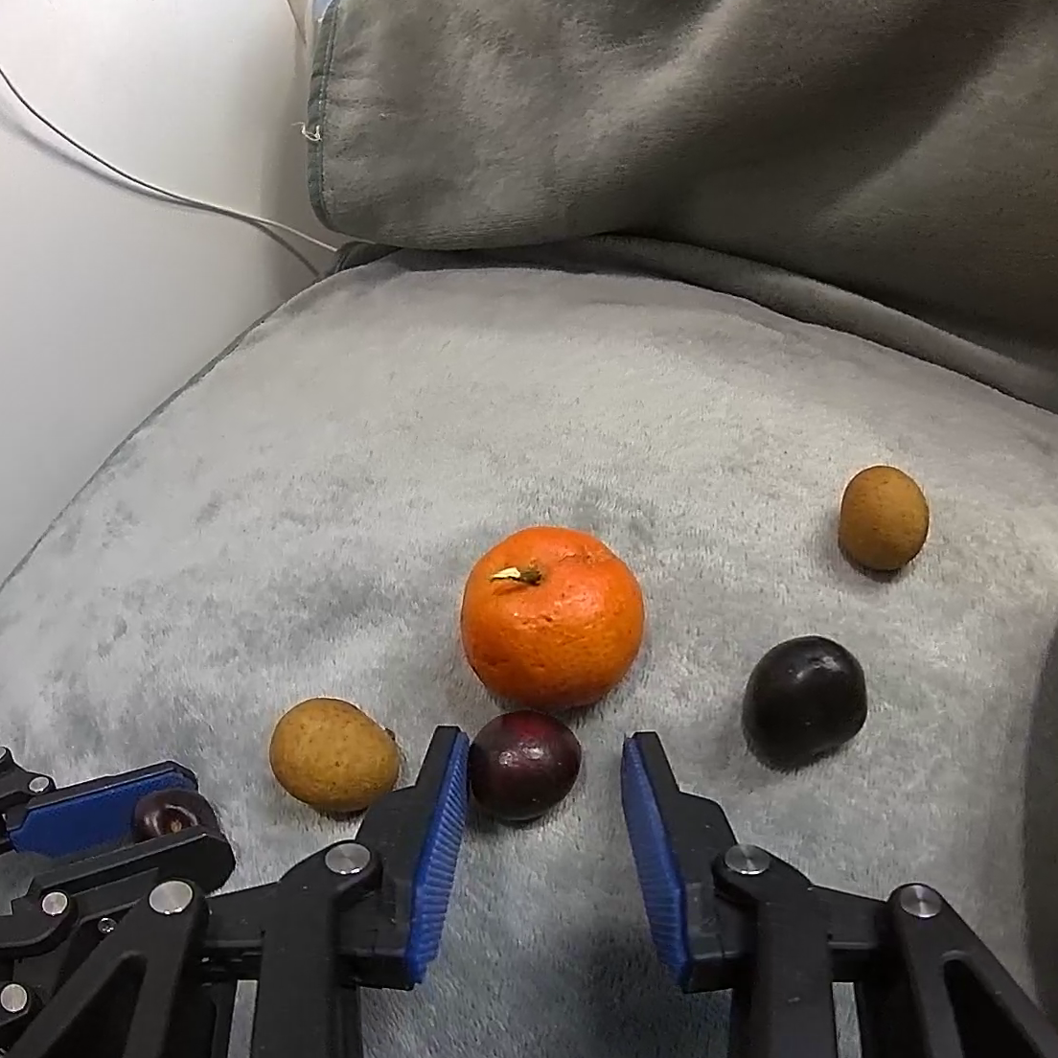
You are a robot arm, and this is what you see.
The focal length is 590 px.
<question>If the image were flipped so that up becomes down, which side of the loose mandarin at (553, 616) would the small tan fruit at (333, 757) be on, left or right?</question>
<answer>left</answer>
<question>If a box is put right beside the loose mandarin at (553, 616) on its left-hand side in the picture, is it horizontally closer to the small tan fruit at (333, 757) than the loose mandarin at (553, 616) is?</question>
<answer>yes</answer>
